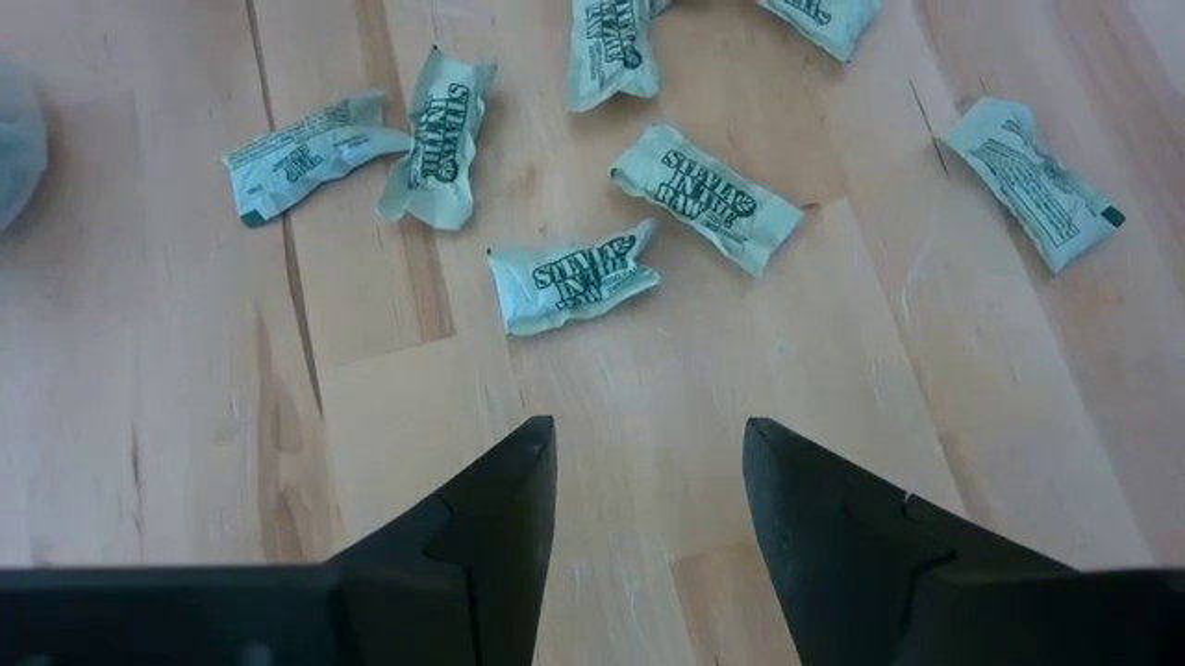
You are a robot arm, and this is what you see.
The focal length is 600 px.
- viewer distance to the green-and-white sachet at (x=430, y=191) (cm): 18.5
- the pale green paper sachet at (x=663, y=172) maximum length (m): 0.055
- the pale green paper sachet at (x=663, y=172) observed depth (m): 0.182
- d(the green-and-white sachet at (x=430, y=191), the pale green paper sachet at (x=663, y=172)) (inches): 2.8
